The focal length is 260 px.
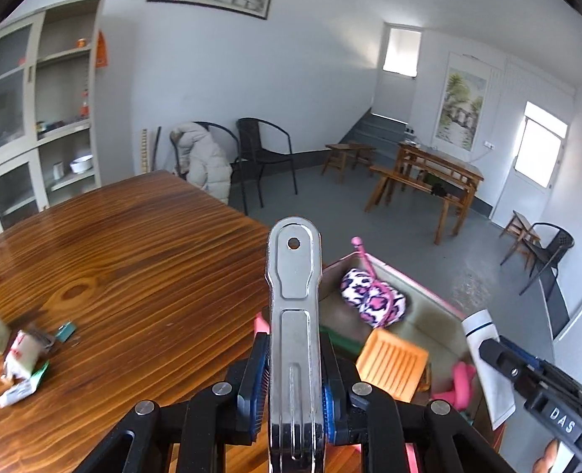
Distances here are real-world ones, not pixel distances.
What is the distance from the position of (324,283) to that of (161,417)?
25.1 centimetres

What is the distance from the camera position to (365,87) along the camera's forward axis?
143.05 inches

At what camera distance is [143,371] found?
19.7cm

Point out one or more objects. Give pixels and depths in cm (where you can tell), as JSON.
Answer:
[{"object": "orange ribbed soap dish", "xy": [391, 365], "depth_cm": 17.2}, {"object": "green-capped tube", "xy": [23, 388]}, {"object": "pink leopard-print pouch", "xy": [372, 298], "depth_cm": 27.5}, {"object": "small packet", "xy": [23, 350]}, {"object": "chrome metal tool handle", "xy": [295, 334], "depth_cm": 8.6}, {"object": "wooden table", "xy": [142, 263], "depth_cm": 33.6}]

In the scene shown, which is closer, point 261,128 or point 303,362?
point 303,362

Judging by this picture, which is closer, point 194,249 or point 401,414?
point 401,414

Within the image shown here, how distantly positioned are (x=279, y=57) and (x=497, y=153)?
10.851 feet

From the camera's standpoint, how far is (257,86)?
224.0 cm

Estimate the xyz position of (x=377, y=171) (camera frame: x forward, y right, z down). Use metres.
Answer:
(2.442, 0.852, -0.668)

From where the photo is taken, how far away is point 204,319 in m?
0.27

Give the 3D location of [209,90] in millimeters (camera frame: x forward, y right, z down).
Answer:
(1900, -689, -1286)

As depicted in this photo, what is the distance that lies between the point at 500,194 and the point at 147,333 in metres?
4.43

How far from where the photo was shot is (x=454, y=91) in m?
2.98

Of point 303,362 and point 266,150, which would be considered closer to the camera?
point 303,362

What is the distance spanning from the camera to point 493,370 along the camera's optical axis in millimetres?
131

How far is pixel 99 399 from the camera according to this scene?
0.512ft

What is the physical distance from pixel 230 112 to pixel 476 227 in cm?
320.9

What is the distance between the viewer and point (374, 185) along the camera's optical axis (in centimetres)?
325.7
